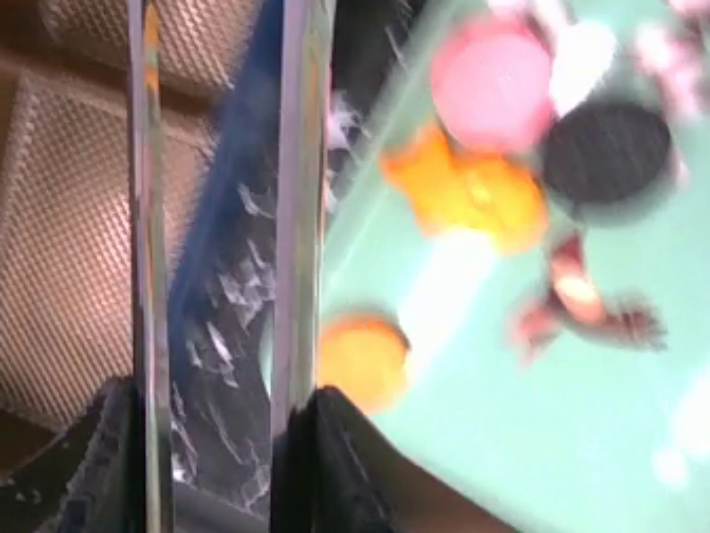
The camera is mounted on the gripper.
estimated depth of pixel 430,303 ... 35.7 centimetres
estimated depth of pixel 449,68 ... 32.1 centimetres
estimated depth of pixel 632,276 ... 34.3 centimetres
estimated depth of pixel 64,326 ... 36.6 centimetres
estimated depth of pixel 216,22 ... 31.8 centimetres
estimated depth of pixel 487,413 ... 37.0 centimetres
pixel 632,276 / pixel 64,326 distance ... 24.3 centimetres
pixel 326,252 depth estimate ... 35.2 centimetres
